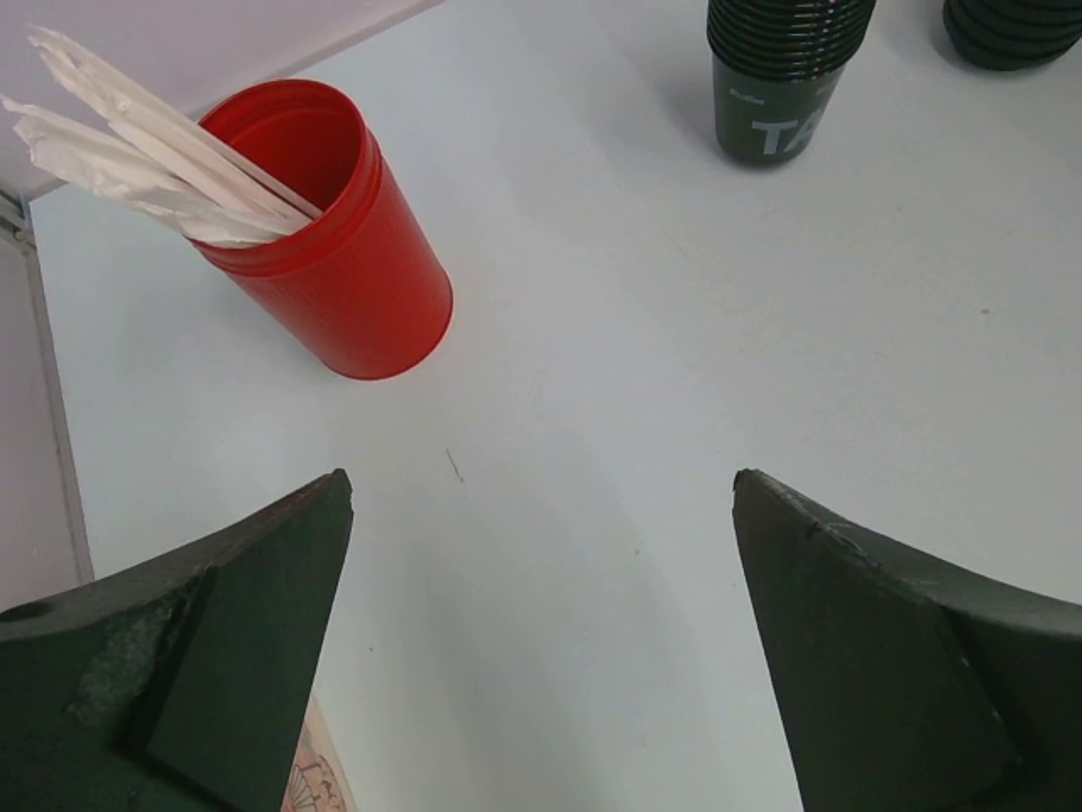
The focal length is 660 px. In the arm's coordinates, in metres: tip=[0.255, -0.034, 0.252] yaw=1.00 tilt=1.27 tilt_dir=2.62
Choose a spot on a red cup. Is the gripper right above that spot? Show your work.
Red cup: pixel (355, 283)
Spot straight below the gripper: (616, 603)
Gap right in the picture ≈ -0.123 m
Gap up in the picture ≈ 0.155 m
Picture right, in the arm's axes = (cos(yaw), sin(yaw)) = (cos(1.00), sin(1.00)) = (0.540, 0.841)
Picture up, in the arm's axes = (-sin(yaw), cos(yaw)) = (-0.841, 0.540)
Move = gap right × picture right + gap up × picture up = -0.123 × (0.540, 0.841) + 0.155 × (-0.841, 0.540) = (-0.197, -0.020) m
Goal = tip + move = (0.255, -0.034) + (-0.197, -0.020) = (0.058, -0.054) m
Distance to move = √((-0.197)² + (-0.020)²) = 0.198 m
Lined up (within 0.02 m)? 0.198 ≥ 0.02, so no
